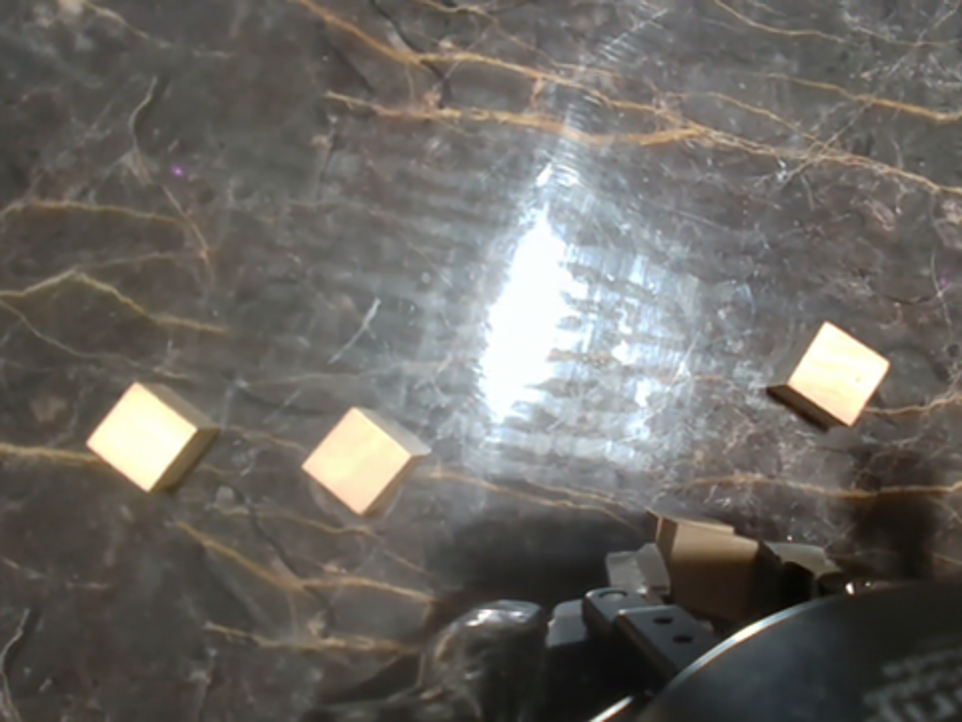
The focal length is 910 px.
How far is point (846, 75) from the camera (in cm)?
25.7
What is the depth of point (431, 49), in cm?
25.3
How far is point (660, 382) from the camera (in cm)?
25.0
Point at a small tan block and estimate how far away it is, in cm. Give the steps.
Position in the image: (153, 438)
Opposite edges: (115, 407), (191, 466)
Apparent size = sqrt((191 - 115)^2 + (466 - 407)^2) = 96 px
True size: about 2.4 cm
Distance from the camera = focal length * true size / apparent size = 910 * 2.4 / 96 = 22.8 cm
